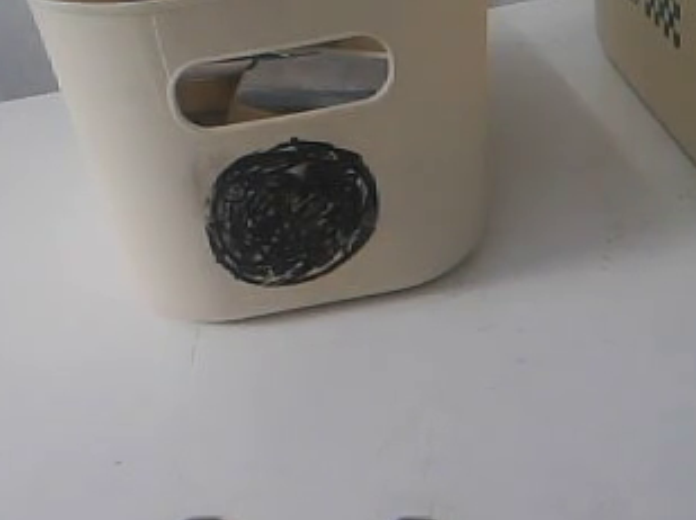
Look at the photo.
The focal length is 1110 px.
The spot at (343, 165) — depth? 428 mm
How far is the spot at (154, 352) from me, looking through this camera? 464 mm
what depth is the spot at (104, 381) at 451 mm
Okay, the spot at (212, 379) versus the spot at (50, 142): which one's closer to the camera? The spot at (212, 379)
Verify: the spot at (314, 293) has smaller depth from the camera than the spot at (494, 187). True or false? True
